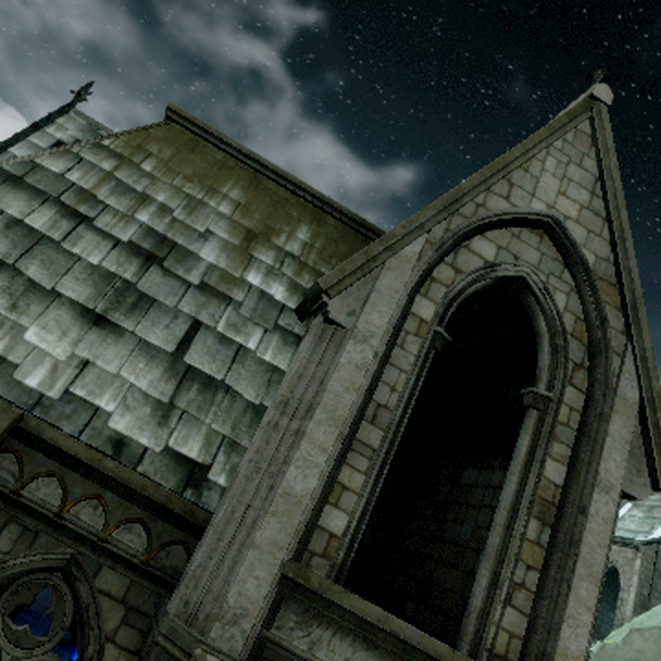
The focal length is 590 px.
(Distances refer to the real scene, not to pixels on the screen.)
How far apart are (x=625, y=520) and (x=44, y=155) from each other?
138ft

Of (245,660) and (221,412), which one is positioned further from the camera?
(221,412)

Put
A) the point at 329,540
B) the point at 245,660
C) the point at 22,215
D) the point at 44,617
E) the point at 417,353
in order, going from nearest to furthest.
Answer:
1. the point at 245,660
2. the point at 329,540
3. the point at 417,353
4. the point at 22,215
5. the point at 44,617

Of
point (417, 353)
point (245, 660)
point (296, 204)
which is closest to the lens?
point (245, 660)

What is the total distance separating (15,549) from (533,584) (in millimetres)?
6072

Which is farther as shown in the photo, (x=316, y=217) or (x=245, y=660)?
(x=316, y=217)

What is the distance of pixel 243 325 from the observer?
920cm

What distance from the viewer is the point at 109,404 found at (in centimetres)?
754

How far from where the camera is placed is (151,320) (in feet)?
27.8

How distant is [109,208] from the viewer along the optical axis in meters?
9.20

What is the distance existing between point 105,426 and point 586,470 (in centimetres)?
614

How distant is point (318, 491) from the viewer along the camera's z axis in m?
6.99

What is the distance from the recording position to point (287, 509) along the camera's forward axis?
674 centimetres

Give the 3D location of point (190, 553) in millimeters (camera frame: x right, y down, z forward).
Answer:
(-1632, 2501, 7204)

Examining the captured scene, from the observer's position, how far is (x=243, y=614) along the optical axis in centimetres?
642

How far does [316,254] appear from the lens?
10.9 metres

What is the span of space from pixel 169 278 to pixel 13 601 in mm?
4439

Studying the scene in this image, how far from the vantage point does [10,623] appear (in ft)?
23.2

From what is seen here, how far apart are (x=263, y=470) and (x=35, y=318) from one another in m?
3.62

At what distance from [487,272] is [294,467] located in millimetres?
3919

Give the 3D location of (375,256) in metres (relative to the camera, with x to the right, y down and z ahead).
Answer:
(0.58, -1.01, 7.63)

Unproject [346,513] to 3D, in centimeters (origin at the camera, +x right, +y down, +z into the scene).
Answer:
(17, 203, 716)

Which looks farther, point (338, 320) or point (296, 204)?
point (296, 204)
